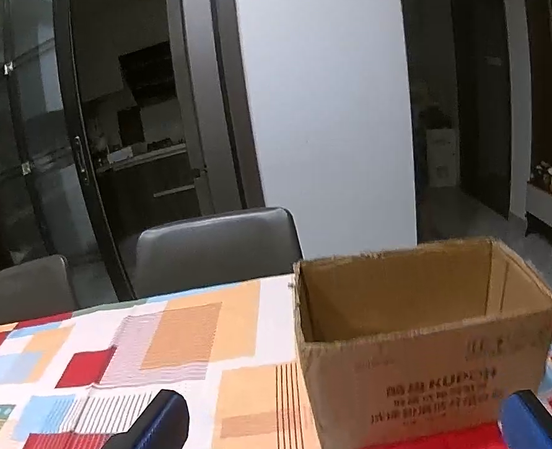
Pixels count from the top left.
What distance separates the point at 256,440 from the open cardboard box at 423,353?
Answer:
21.7 centimeters
Estimate the camera's range to the point at 465,337.
Answer:
26.2 centimeters
How far apart, point to point, are the table at 40,391 and the point at 364,170?
Answer:
126.6 centimeters
Can you tell how much farther the camera is from the table at 40,391 than from the open cardboard box at 423,353?
Answer:
24.3 centimeters
how far away is the point at 364,170 from the camera in this shot
Answer:
142.4 centimeters
If I drew a straight line from the point at 465,337 to the point at 500,77, how long would it be?
Answer:
281.1 centimeters
camera to the point at 297,266 distance pls
Answer:
40.1 centimeters
Which would the camera see as farther away: the point at 365,77 or the point at 256,440?
Answer:
the point at 365,77
